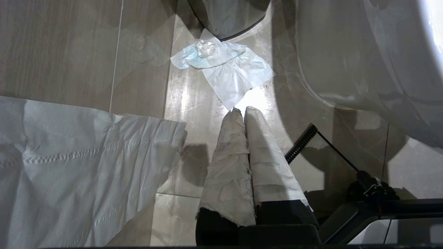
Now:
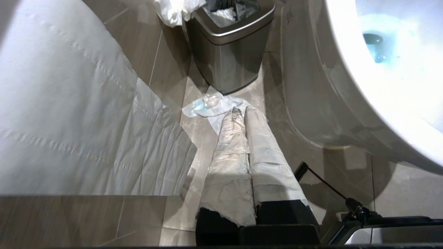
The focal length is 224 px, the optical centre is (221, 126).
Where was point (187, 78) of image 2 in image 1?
[175, 17]
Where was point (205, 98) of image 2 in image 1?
[199, 45]
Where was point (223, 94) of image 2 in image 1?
[221, 40]
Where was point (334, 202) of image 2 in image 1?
[340, 167]
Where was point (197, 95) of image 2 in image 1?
[188, 40]
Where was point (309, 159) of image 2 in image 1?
[319, 120]
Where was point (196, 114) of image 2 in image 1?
[188, 65]
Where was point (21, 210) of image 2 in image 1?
out of view
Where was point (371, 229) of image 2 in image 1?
[389, 221]
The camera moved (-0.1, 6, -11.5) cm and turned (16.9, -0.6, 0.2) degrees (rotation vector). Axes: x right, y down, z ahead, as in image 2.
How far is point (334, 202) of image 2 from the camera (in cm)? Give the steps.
In image 1: (340, 167)
Lens distortion: small
Without the rotation = (340, 167) rotated by (-16.9, 0.6, -0.2) degrees = (356, 241)
Parallax in y = 241 - 202 = 39 px
Pixels from centre = 241 - 126 = 115 px
Depth = (focal length * move down - pixels from centre * move ahead) / parallax = (224 * 6 - 115 * (-11.5)) / 39 = (1344 - (-1322.5)) / 39 = 2666.5 / 39 = 68.4 cm
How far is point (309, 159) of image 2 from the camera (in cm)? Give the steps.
In image 1: (319, 120)
Lens distortion: small
Without the rotation = (319, 120) rotated by (-16.9, 0.6, -0.2) degrees = (326, 187)
Parallax in y = 187 - 159 = 28 px
Pixels from centre = 187 - 126 = 61 px
Depth = (focal length * move down - pixels from centre * move ahead) / parallax = (224 * 6 - 61 * (-11.5)) / 28 = (1344 - (-701.5)) / 28 = 2045.5 / 28 = 73.1 cm
